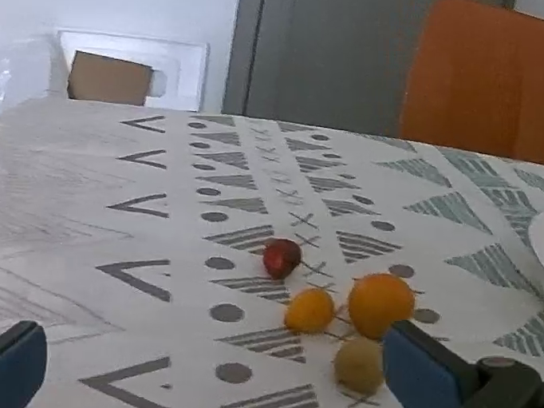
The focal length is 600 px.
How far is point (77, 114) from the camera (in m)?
0.57
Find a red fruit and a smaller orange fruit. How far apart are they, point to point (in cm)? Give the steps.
Red fruit: at (283, 255), depth: about 36.0 cm
Smaller orange fruit: at (309, 312), depth: about 31.7 cm
Difference across the image: about 2.9 cm
Depth difference = 36.0 - 31.7 = 4.3 cm
Total distance = sqrt(difference across the image^2 + depth difference^2) = sqrt(2.9^2 + 4.3^2) = 5.2 cm
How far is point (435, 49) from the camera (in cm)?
81.4
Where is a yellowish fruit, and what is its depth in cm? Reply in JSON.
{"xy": [380, 302], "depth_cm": 31.5}
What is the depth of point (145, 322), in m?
0.31
